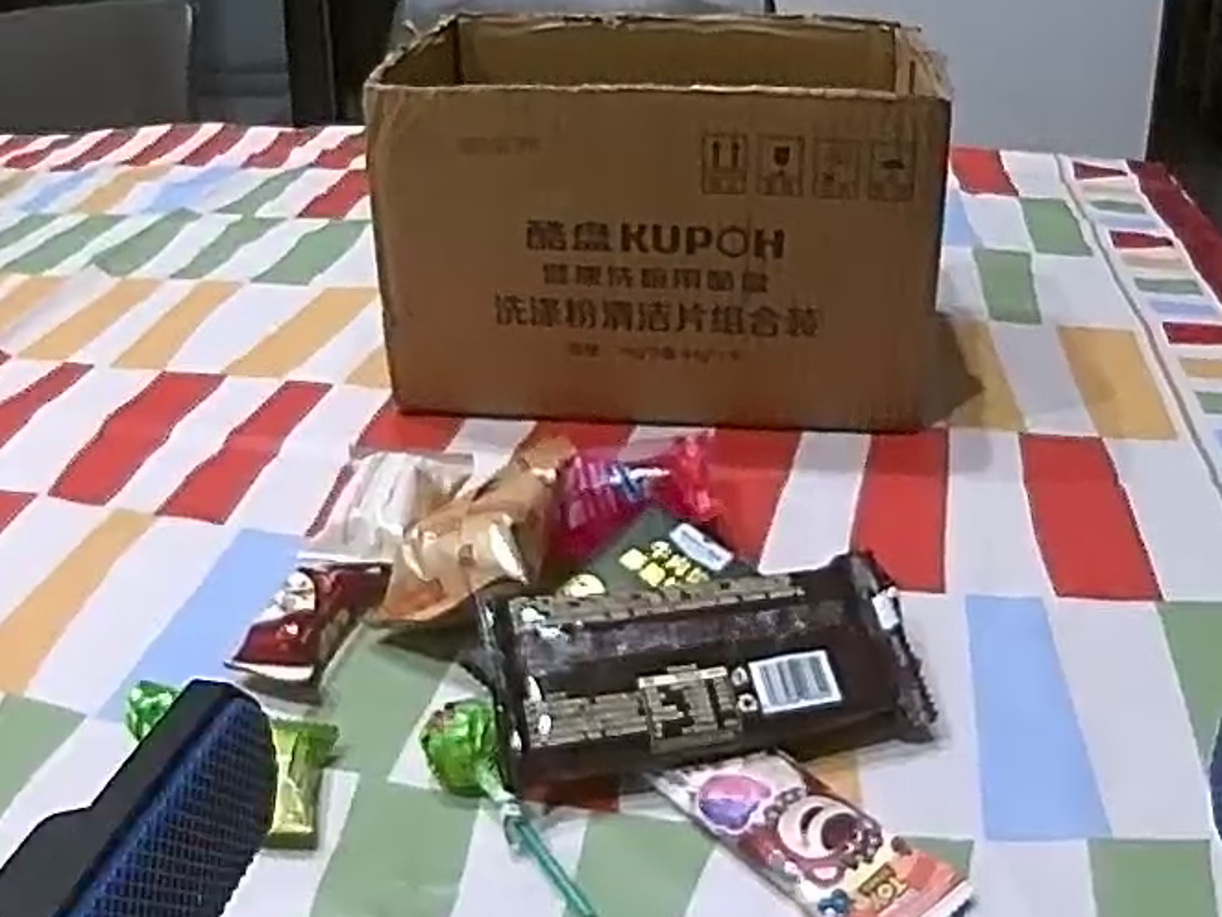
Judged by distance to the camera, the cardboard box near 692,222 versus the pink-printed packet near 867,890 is farther.
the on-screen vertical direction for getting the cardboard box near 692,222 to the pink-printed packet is down
